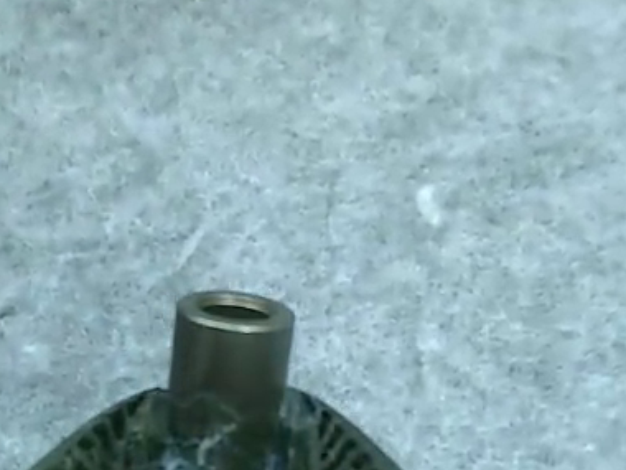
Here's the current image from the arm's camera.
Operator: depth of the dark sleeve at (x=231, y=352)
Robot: About 10.4 centimeters
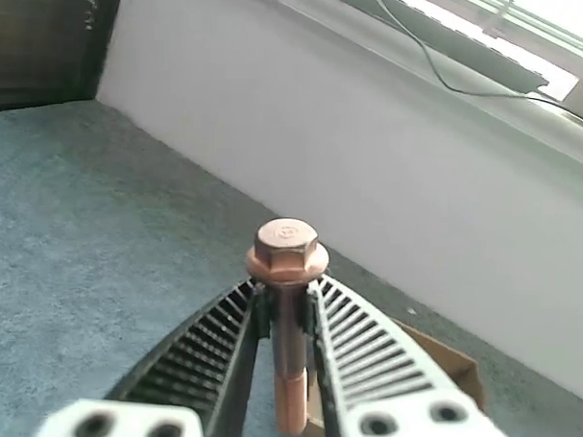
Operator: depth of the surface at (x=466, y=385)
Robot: About 40.8 centimeters
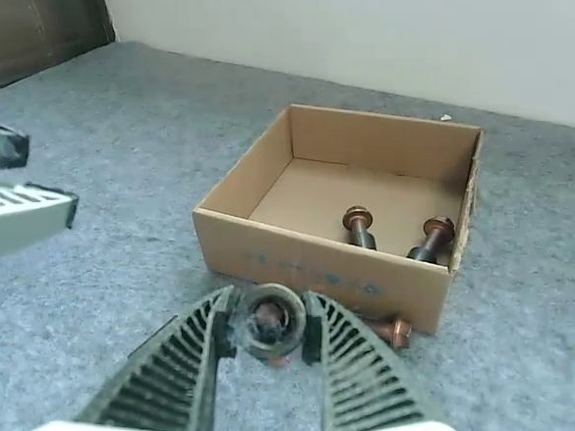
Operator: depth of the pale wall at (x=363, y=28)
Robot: About 45.9 centimeters
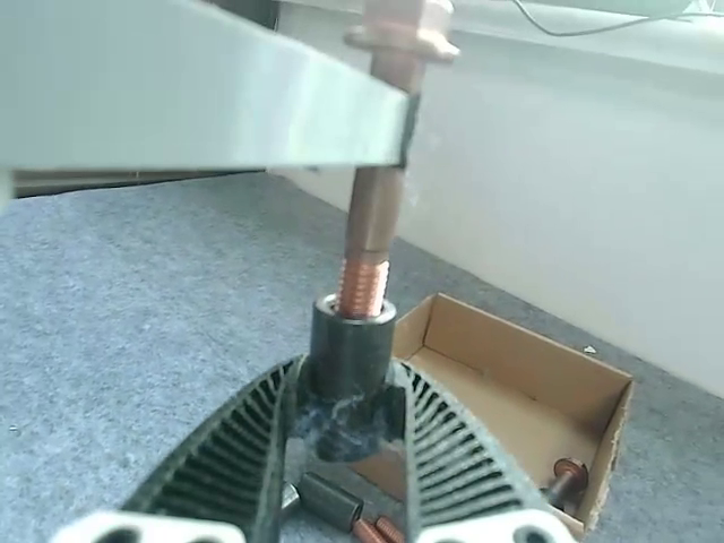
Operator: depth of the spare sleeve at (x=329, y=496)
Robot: About 26.9 centimeters
